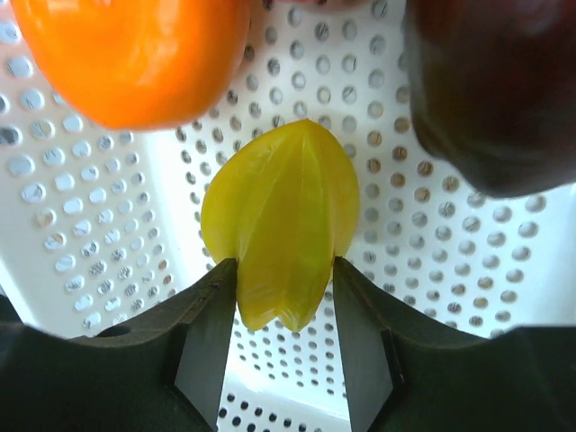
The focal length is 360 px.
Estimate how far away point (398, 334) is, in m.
0.070
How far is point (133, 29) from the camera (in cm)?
9.9
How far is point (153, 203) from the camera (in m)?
0.196
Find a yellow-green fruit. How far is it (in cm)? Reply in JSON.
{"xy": [281, 209], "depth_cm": 12.1}
